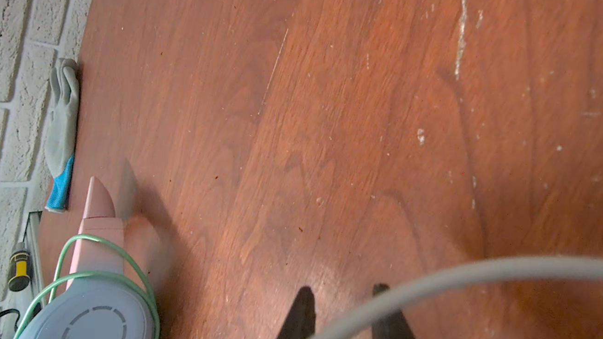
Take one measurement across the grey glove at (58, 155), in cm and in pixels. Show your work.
True size ≈ 22.1 cm
Edge pixels: (54, 211), (66, 59)
Size in the image = √((66 − 54)² + (211 − 59)²) = 152 px
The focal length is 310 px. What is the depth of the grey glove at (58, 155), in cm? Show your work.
Distance = focal length × true size ÷ size in the image = 310 × 22.1 ÷ 152 = 45.1 cm
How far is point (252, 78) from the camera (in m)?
0.204
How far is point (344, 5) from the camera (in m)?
0.160
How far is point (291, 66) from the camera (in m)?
0.181
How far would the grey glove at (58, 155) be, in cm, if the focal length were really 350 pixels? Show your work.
Distance = focal length × true size ÷ size in the image = 350 × 22.1 ÷ 152 = 50.9 cm
